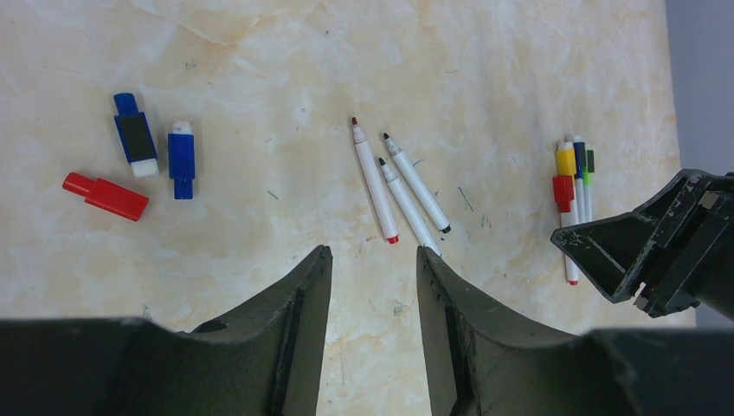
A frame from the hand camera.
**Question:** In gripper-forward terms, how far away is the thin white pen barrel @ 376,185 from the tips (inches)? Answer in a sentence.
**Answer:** Moving straight along its axis, the tool tip reaches the level of the thin white pen barrel @ 376,185 after 3.6 in.

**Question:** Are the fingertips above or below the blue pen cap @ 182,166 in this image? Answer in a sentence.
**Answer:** The fingertips appear below the blue pen cap @ 182,166 in the image.

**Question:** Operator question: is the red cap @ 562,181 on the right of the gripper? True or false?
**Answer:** true

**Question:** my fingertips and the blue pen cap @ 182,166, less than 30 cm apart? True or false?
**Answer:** true

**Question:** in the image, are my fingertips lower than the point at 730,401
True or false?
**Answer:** False.

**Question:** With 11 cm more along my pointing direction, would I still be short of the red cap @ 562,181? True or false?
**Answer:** true

